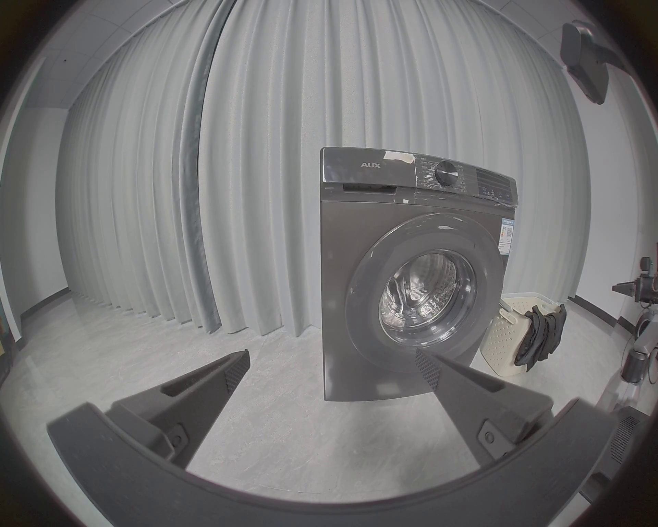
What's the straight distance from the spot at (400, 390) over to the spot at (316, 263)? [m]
0.687m
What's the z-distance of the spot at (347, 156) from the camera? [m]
0.354m
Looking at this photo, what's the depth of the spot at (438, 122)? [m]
0.665m
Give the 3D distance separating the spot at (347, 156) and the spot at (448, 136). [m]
0.733m
